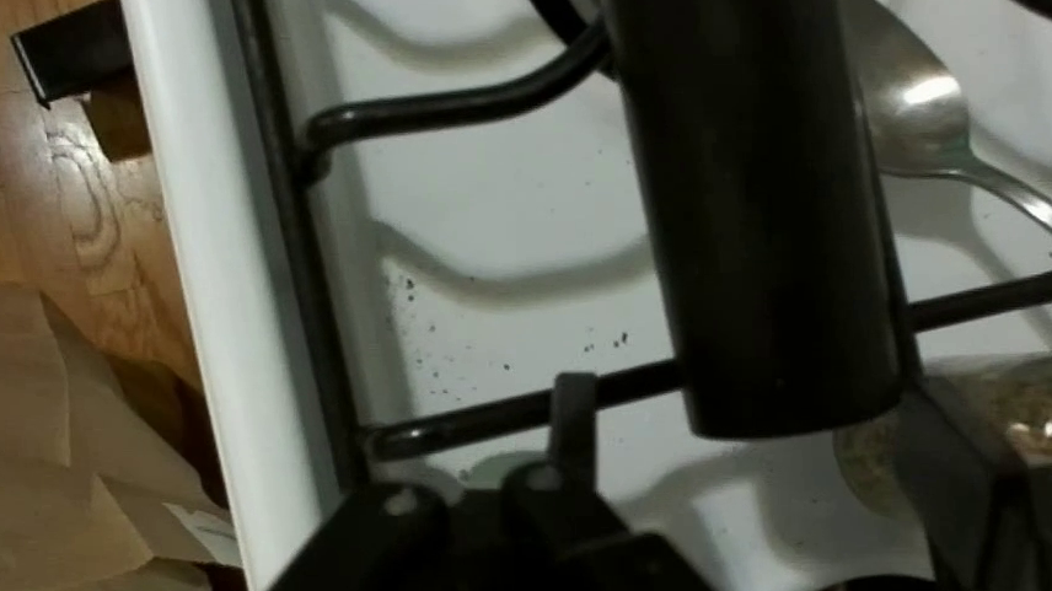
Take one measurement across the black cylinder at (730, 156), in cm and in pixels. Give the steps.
Actual span ~ 3.8 cm
Opposite edges: (639, 174), (865, 132)
Span in pixels = sqrt((865 - 639)**2 + (174 - 132)**2) = 230 px
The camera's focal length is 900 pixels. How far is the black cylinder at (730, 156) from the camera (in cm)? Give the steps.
Depth = focal length * actual span / span in pixels = 900 * 3.8 / 230 = 14.9 cm
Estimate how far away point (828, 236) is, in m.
0.15
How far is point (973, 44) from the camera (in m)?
0.25
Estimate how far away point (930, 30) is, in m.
0.25
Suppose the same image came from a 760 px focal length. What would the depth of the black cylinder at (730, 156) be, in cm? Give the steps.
Depth = focal length * actual span / span in pixels = 760 * 3.8 / 230 = 12.6 cm
